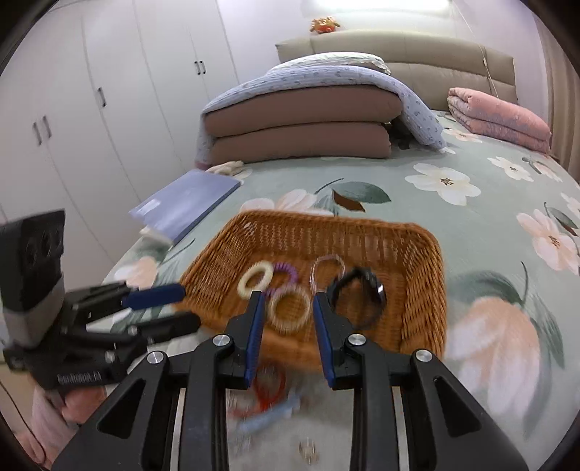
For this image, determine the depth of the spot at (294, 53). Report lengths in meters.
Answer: Close to 1.189 m.
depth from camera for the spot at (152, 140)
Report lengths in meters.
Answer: Around 1.041 m.
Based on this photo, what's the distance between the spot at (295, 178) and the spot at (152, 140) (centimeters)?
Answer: Estimated: 106.6 cm.
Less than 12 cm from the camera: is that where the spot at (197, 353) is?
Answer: yes
